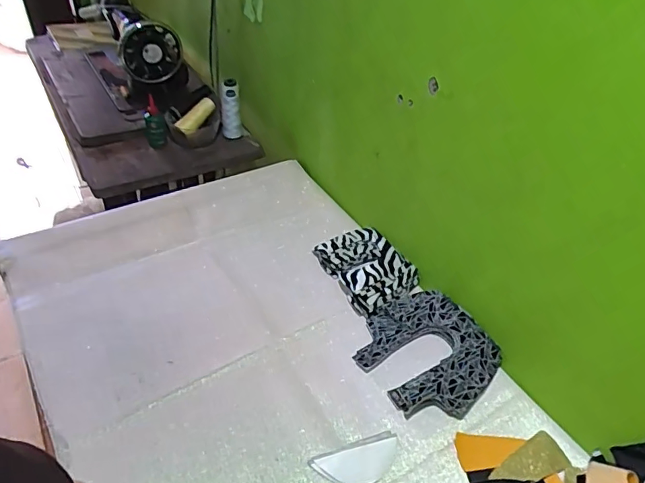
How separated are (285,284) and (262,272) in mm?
50

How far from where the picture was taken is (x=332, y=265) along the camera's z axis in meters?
0.892

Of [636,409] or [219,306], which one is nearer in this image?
[636,409]

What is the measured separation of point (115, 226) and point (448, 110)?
0.625m

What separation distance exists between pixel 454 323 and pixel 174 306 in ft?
1.503

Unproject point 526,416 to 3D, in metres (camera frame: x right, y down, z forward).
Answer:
(0.292, 0.250, 0.708)

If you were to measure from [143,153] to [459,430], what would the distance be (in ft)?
2.898

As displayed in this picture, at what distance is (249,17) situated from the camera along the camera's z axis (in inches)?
49.24

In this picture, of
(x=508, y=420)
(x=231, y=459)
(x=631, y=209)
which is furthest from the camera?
(x=508, y=420)

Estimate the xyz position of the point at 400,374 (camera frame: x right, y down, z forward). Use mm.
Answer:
(116, 196, 730)

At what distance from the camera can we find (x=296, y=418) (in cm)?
68.3

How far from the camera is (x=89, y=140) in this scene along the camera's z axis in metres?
1.144

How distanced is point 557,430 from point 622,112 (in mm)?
435

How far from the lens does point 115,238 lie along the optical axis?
0.910m

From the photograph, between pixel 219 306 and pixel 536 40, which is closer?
pixel 536 40

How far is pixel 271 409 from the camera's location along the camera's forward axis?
692 millimetres

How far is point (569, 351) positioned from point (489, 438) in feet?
0.523

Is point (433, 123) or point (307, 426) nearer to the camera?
point (307, 426)

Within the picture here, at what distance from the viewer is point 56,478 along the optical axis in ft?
1.124

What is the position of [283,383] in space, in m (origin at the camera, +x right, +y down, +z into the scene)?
(-0.057, 0.208, 0.727)

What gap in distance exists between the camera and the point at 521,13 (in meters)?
0.578

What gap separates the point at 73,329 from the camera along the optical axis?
0.771 meters

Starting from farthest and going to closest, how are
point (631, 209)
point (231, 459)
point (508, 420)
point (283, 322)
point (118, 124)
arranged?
point (118, 124) → point (283, 322) → point (508, 420) → point (231, 459) → point (631, 209)
